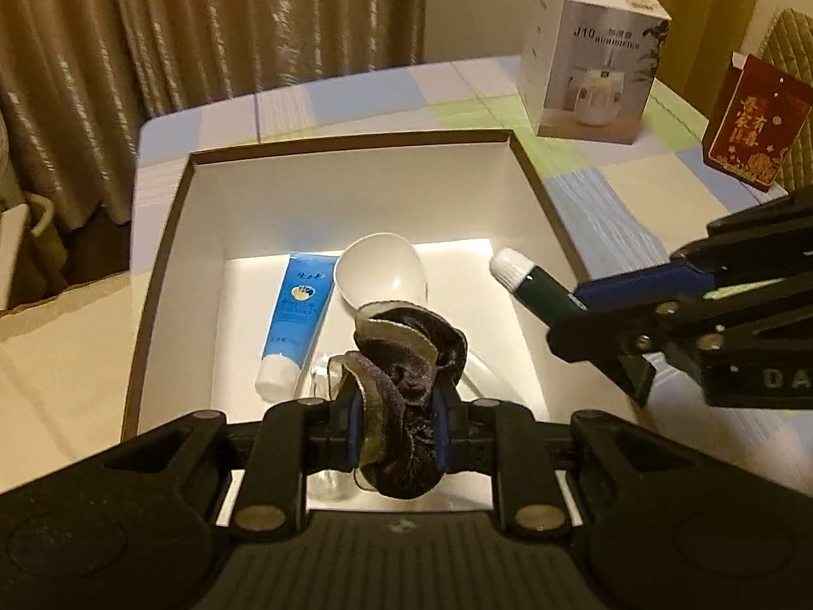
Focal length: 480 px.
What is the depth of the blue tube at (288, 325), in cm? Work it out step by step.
Physical size ≈ 3.8 cm
Edge pixels: (271, 320), (319, 334)
Size in pixels = sqrt((319 - 271)^2 + (334 - 320)^2) = 50 px
Distance = focal length * physical size / size in pixels = 480 * 3.8 / 50 = 36.5 cm
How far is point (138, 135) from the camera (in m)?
1.289
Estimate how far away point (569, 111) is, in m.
0.523
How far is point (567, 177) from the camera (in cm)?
50.0
